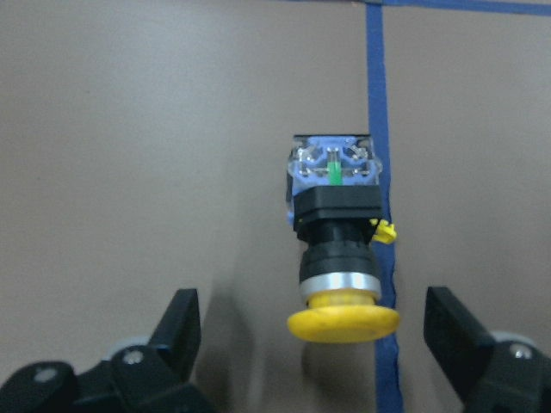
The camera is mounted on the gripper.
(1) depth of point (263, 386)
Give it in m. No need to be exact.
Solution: Roughly 0.15 metres.
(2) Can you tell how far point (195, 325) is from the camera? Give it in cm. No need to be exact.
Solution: Roughly 14 centimetres.
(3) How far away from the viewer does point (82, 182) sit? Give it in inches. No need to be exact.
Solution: Roughly 7 inches.
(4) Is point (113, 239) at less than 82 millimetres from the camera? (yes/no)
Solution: No.
